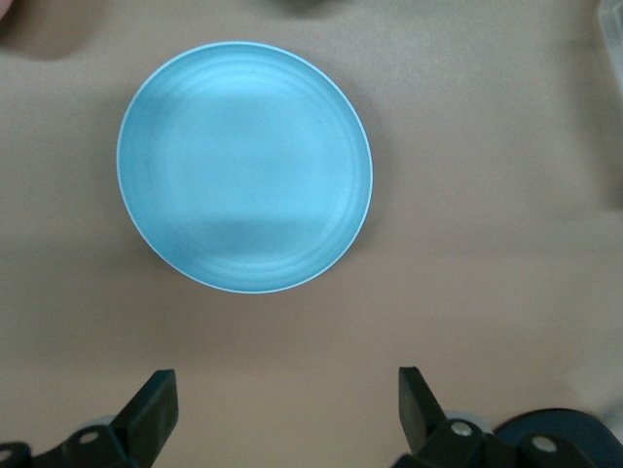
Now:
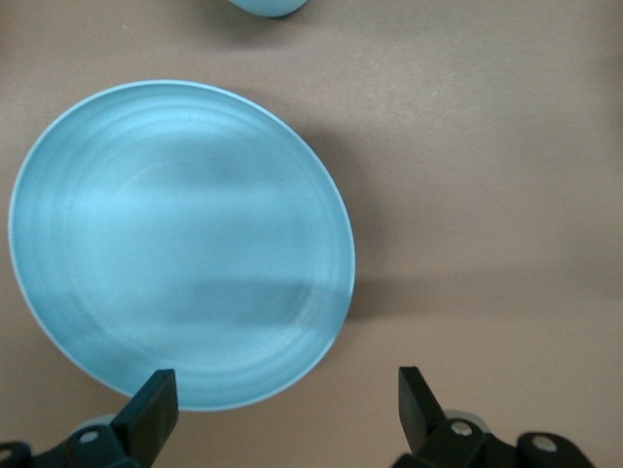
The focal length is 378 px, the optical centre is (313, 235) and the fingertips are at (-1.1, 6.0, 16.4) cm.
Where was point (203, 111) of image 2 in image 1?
[266, 66]
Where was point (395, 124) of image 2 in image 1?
[406, 83]
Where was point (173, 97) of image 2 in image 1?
[245, 54]
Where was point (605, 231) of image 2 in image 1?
[551, 170]
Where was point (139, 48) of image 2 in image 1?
[219, 14]
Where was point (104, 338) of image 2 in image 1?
[176, 239]
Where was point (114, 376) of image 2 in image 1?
[181, 265]
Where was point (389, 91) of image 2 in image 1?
[404, 57]
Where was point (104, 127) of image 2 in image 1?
[190, 75]
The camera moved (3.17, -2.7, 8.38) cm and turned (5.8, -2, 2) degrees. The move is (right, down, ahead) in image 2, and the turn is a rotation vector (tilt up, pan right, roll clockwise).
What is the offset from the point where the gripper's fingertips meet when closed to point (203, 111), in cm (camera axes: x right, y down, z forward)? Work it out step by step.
Match in image 1: (266, 66)
Lens distortion: small
With the camera's turn undone = (266, 66) rotated by (-5.8, 2, -2) degrees = (276, 112)
Parallax in x = 276 - 203 = 73 px
Pixels from centre = 276 - 313 = -37 px
Depth = (focal length × move right - pixels from centre × move ahead) / parallax = (378 × 3.17 - (-37) × 8.38) / 73 = (1198.26 - (-310.06)) / 73 = 1508.32 / 73 = 20.7 cm
Right of the camera = (x - centre x) × depth / focal length = (203 - 313) × 20.7 / 378 = -6.0 cm
Down from the camera = (y - centre y) × depth / focal length = (111 - 235) × 20.7 / 378 = -6.8 cm
Offset = (right, down, depth) - fingertips = (-6.0, -6.8, 20.7) - (-1.1, 6.0, 16.4) = (-4.9, -12.8, 4.3) cm
Would closing now pinch that exact spot? no
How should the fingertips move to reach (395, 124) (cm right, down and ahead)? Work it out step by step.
Match in image 1: (406, 83)
Lens distortion: small
With the camera's turn undone = (406, 83) rotated by (-5.8, 2, -2) degrees = (412, 121)
Parallax in x = 412 - 395 = 17 px
Pixels from centre = 412 - 313 = 99 px
Depth = (focal length × move right - pixels from centre × move ahead) / parallax = (378 × 3.17 - 99 × 8.38) / 17 = (1198.26 - 829.62) / 17 = 368.64 / 17 = 21.7 cm
Right of the camera = (x - centre x) × depth / focal length = (395 - 313) × 21.7 / 378 = 4.7 cm
Down from the camera = (y - centre y) × depth / focal length = (124 - 235) × 21.7 / 378 = -6.4 cm
Offset = (right, down, depth) - fingertips = (4.7, -6.4, 21.7) - (-1.1, 6.0, 16.4) = (5.8, -12.4, 5.3) cm
Would closing now pinch that exact spot? no
